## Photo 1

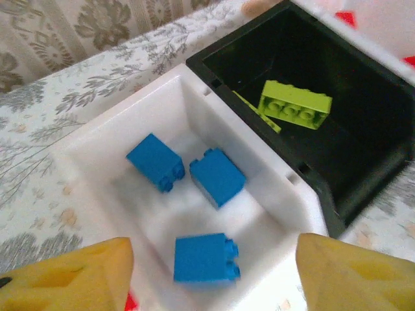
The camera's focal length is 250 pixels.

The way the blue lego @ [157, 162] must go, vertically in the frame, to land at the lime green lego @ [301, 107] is up.
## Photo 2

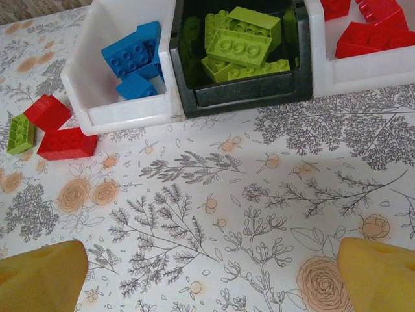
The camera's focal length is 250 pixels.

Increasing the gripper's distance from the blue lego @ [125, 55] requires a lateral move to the right.
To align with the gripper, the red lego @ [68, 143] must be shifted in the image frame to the right.
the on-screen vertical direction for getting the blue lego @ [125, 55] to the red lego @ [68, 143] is down
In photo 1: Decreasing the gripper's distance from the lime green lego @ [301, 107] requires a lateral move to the right.
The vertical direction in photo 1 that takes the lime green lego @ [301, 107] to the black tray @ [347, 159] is down.
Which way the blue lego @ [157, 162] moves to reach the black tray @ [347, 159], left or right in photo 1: right.
